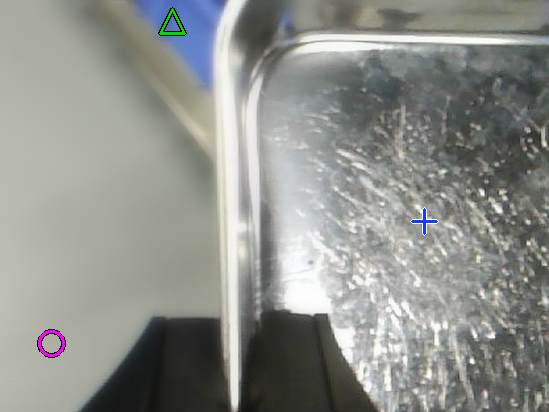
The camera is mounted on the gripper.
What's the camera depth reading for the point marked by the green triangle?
Approximately 146.7 centimetres.
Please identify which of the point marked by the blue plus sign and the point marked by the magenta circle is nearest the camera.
That's the point marked by the blue plus sign.
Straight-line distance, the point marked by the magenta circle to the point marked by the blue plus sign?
That's roughly 92.3 centimetres.
